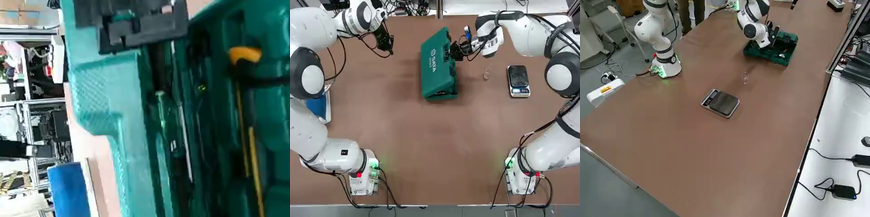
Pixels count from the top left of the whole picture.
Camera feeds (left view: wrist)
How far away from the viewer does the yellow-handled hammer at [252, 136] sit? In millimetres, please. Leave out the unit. 273
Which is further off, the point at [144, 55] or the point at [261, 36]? point at [261, 36]
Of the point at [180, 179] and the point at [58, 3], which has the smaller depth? point at [180, 179]
